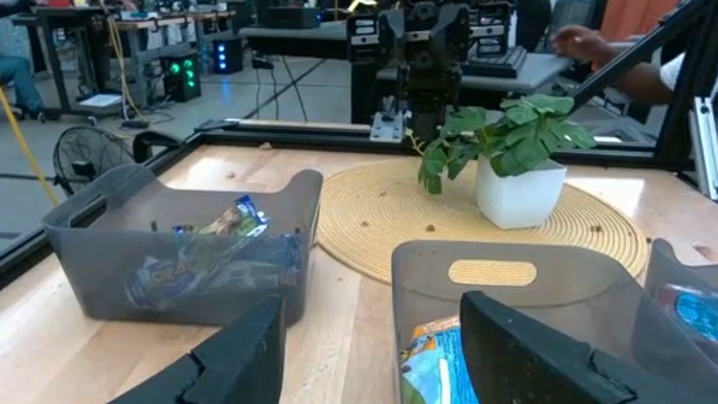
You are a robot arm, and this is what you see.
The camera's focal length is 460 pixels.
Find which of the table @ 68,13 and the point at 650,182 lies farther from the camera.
The table @ 68,13 is more distant.
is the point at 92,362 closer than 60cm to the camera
yes
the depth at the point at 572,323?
Approximately 30.0cm.
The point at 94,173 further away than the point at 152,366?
yes
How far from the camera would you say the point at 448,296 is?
It's roughly 31.6cm from the lens.
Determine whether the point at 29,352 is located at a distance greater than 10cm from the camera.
yes
